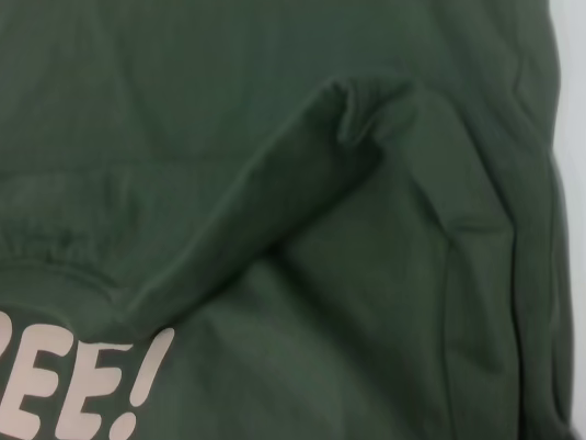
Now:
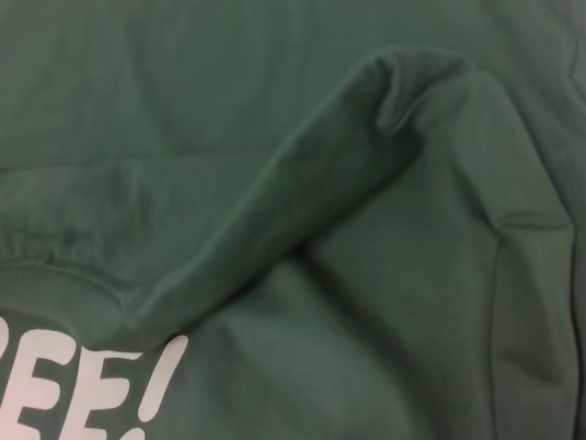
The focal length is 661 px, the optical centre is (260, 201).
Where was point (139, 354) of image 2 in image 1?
[130, 346]
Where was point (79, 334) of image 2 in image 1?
[75, 328]
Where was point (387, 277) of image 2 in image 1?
[350, 274]
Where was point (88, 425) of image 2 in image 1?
[84, 410]
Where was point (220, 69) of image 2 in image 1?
[202, 81]
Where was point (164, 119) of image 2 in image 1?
[151, 127]
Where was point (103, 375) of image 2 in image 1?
[98, 365]
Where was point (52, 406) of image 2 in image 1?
[51, 394]
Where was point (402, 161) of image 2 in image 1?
[364, 169]
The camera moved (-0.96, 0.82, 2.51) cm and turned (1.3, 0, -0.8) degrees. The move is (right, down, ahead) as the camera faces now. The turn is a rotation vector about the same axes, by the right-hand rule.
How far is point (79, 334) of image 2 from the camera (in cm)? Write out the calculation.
Same point in image 1: (75, 328)
Lens distortion: small
Corrected for the turn = (75, 328) rotated by (-1.3, 0, 0.8) degrees = (72, 341)
Disparity in x = 72 - 79 = -7 px, too small to triangulate
Depth ≈ 25.9 cm
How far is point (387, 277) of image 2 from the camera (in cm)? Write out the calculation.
Same point in image 1: (350, 274)
Lens distortion: small
Corrected for the turn = (350, 274) rotated by (-1.3, 0, 0.8) degrees = (349, 290)
Disparity in x = 349 - 387 = -38 px
Pixels from centre = 349 - 260 = 89 px
Depth = (focal length * move right - pixels from centre * move ahead) / disparity = (661 * (-0.96) - 89 * 2.51) / (-38) = (-634.56 - 223.39) / (-38) = -857.95 / (-38) = 22.6 cm
